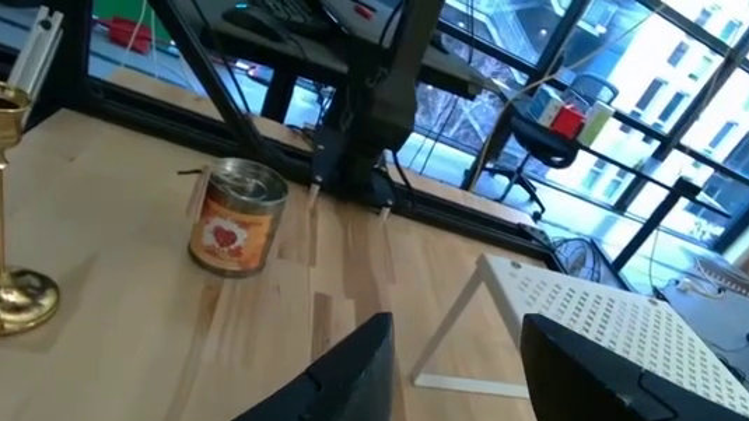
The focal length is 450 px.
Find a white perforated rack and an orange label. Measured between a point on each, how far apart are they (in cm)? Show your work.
White perforated rack: pixel (630, 322), depth ~ 38.6 cm
Orange label: pixel (228, 238), depth ~ 41.3 cm
Gap across the image ~ 36.3 cm
Depth gap = 41.3 - 38.6 = 2.7 cm
Distance = sqrt(gap across the image**2 + depth gap**2) = sqrt(36.3**2 + 2.7**2) = 36.4 cm
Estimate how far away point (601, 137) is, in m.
2.594
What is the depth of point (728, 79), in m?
4.061
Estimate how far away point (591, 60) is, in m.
3.768
